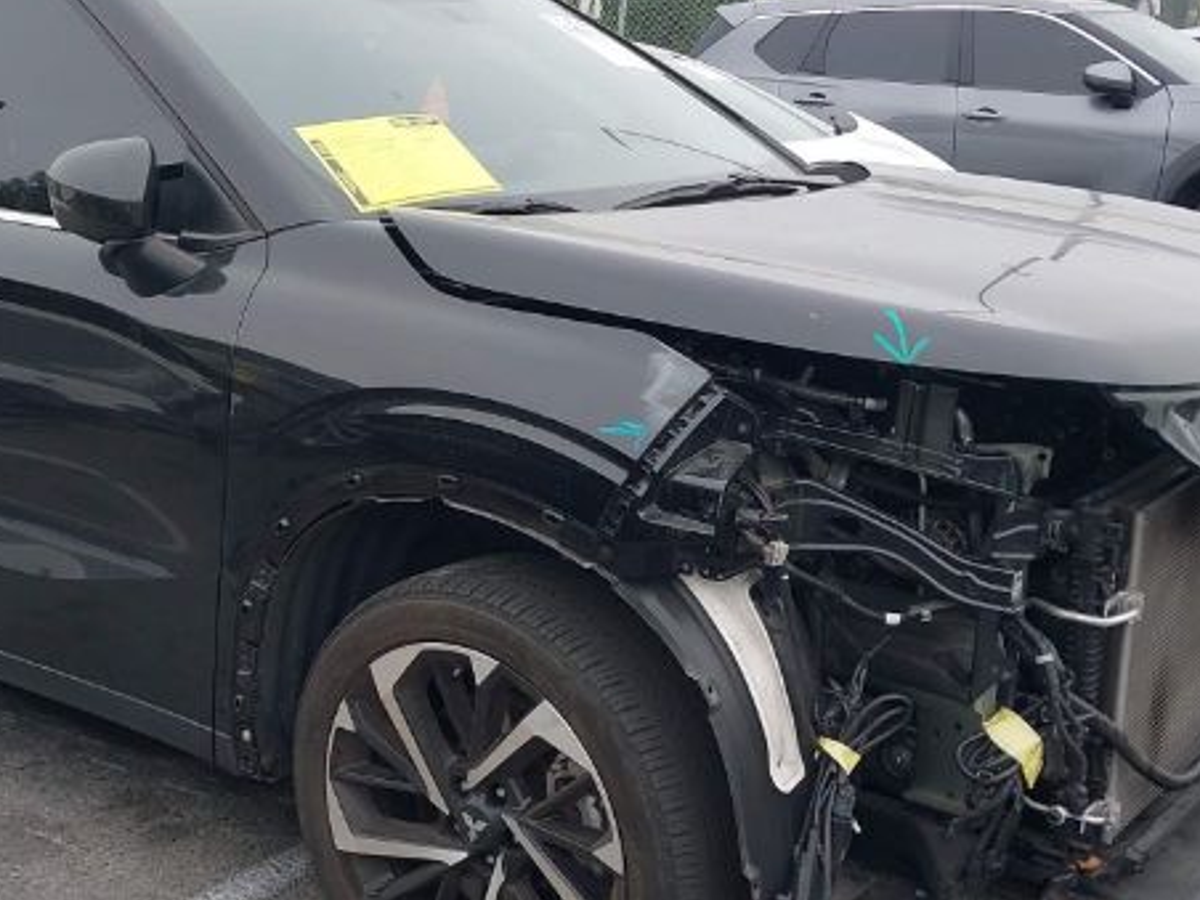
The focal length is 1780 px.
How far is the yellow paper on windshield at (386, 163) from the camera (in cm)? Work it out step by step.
Edge pixels: (296, 129), (500, 189)
Actual span ≈ 40.2 cm
Span in pixels = sqrt((500 - 296)^2 + (189 - 129)^2) = 213 px
Depth = focal length * actual span / span in pixels = 1780 * 40.2 / 213 = 335.9 cm
